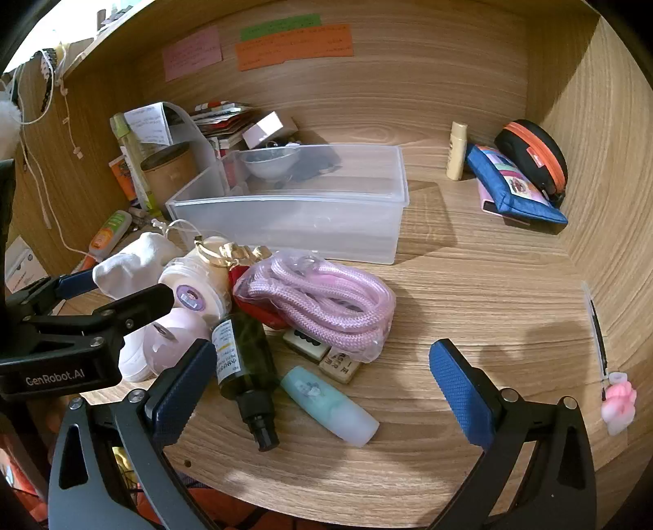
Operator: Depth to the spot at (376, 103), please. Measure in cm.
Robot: 35.0 centimetres.
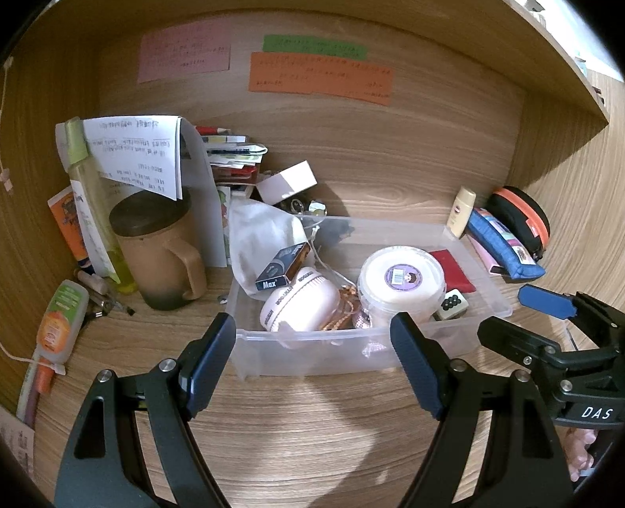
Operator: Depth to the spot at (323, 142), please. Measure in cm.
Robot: 33.0 centimetres.
